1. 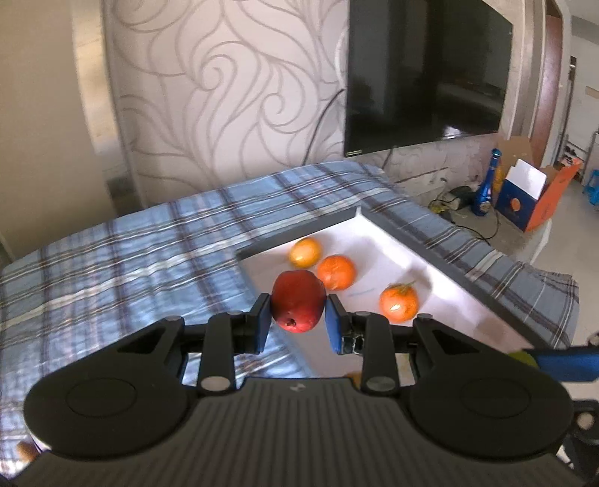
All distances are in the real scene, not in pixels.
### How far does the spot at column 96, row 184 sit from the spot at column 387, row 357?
519 millimeters

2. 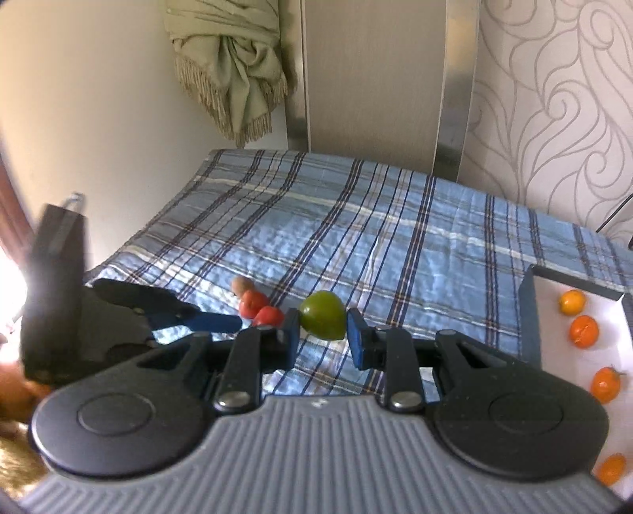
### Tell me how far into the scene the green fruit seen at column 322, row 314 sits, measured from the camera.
128 millimeters

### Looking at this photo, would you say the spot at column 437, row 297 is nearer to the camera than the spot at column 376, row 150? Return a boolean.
true

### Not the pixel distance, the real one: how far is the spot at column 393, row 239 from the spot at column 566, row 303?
244 millimeters

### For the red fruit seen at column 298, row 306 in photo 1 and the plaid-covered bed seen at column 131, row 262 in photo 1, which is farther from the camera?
the plaid-covered bed

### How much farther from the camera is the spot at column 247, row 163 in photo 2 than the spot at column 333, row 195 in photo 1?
97 millimeters

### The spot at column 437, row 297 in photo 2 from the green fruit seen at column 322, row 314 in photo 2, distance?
214 millimeters

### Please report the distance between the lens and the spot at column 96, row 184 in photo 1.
396 millimeters

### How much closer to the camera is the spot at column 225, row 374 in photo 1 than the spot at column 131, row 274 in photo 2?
268 millimeters

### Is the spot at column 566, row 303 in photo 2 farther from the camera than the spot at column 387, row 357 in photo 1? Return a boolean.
true

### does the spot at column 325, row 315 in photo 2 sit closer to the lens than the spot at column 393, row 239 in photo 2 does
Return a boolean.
true

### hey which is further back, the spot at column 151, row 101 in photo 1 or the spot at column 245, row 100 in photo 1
the spot at column 245, row 100 in photo 1

